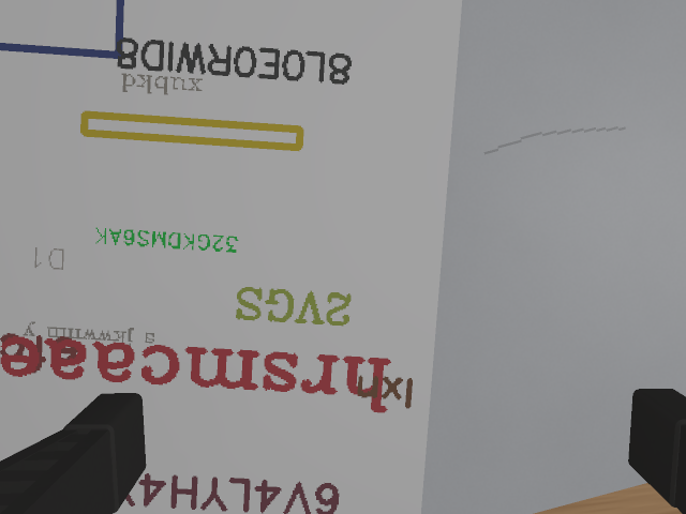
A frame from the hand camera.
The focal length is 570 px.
Camera-to-point x=665, y=45 range? Answer in mm. -> That's 147mm.
Can you tell how far point x=581, y=246 is from the camera? Answer in mm. -> Approximately 151mm.
Point x=38, y=314 — depth? Answer in mm. -> It's about 149mm away.
